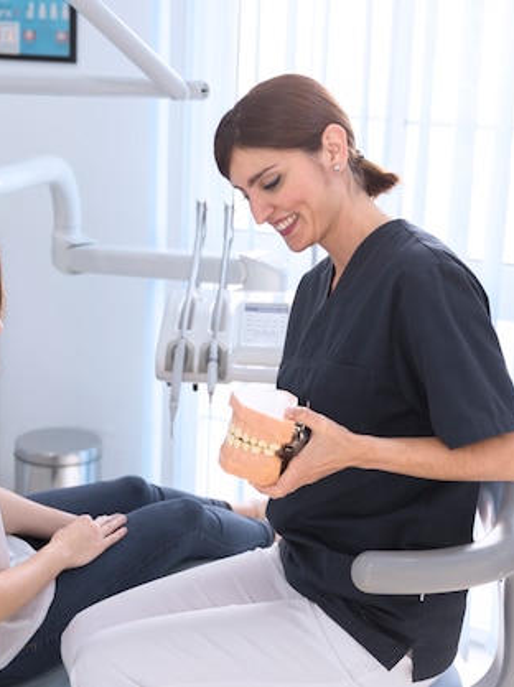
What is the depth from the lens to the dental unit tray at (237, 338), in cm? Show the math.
Opposite edges: (159, 332), (286, 332)
True span parallel to the image plane ≈ 21.8 cm
Span in pixels = 286 - 159 = 127 px
Focal length ≈ 1240 px
Depth = focal length * true span / span in pixels = 1240 * 21.8 / 127 = 212.9 cm
